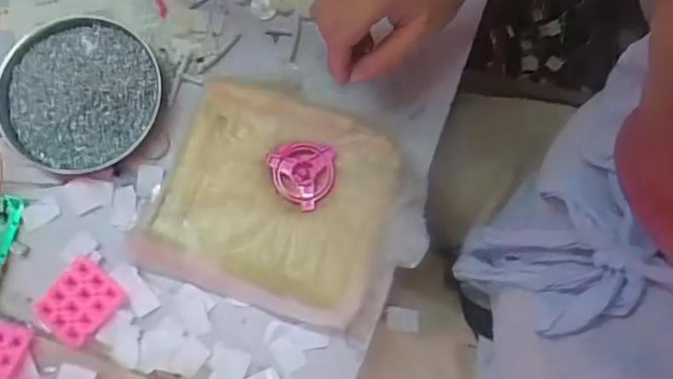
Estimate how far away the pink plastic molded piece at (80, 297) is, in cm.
46.9
